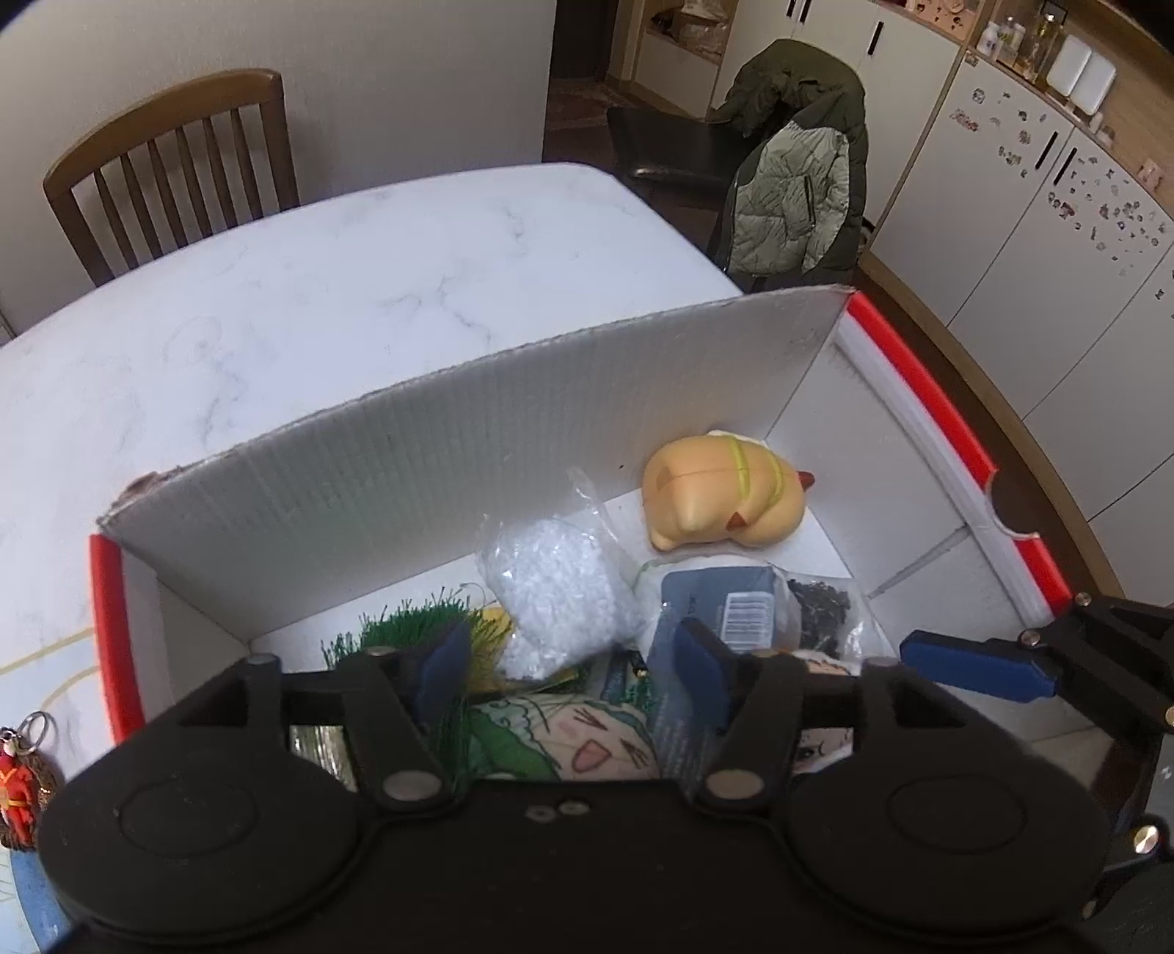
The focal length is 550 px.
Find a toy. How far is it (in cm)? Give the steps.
Position in the image: (711, 488)
Edge pixels: (725, 434), (729, 538)
Size in pixels = sqrt((729 - 725)^2 + (538 - 434)^2) = 104 px
True size ≈ 4.3 cm
Distance from the camera = focal length * true size / size in pixels = 550 * 4.3 / 104 = 22.7 cm
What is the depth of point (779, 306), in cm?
18.3
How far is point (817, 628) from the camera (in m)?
0.198
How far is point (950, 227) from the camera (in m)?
1.269
